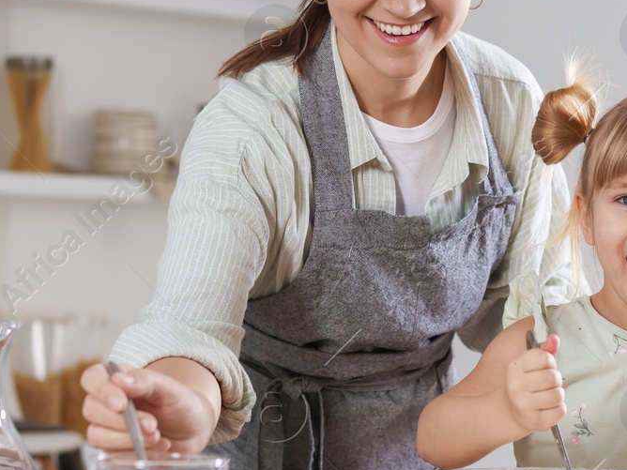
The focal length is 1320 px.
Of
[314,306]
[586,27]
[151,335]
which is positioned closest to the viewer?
[151,335]

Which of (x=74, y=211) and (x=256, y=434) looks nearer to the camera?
(x=256, y=434)

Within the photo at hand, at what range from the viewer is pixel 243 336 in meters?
1.47

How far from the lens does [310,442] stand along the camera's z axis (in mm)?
1581

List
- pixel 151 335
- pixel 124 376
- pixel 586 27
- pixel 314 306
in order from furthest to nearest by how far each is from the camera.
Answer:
1. pixel 586 27
2. pixel 314 306
3. pixel 151 335
4. pixel 124 376

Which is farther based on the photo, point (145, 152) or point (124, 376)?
point (145, 152)

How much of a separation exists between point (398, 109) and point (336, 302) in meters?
0.25

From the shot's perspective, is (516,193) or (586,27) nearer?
(516,193)

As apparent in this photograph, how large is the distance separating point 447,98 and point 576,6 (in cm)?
204

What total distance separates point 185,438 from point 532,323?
1.91ft

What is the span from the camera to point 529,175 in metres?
1.66

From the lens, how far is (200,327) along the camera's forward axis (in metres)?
1.26

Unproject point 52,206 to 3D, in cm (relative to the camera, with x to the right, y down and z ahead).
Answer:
(-76, -8, 399)

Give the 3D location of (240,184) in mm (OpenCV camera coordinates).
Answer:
(-75, -53, 1396)

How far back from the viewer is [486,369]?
4.73 feet

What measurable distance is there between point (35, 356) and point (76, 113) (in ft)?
2.43

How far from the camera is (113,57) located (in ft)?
13.4

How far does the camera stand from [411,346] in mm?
1603

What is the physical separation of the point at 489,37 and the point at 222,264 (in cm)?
260

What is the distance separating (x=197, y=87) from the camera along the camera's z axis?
4229 mm

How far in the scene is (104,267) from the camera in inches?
159

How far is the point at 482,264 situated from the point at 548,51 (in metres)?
2.13

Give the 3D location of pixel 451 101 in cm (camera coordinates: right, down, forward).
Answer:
(17, -17, 163)
